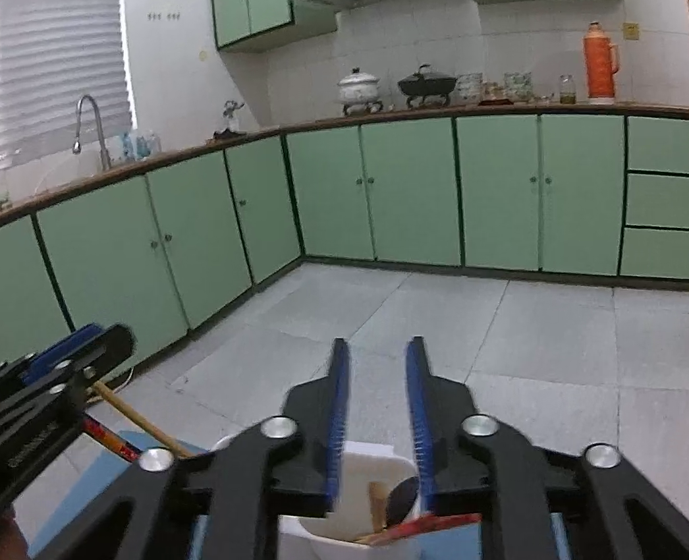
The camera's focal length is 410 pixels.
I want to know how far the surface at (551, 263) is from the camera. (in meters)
1.62 m

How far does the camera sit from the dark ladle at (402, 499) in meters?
0.22 m

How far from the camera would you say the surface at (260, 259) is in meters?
2.03 m

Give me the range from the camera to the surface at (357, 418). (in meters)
1.15 m

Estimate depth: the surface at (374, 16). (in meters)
2.03 m

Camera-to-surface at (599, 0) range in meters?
1.36 m

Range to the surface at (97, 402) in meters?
1.31 m

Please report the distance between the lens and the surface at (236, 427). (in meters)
1.17 m

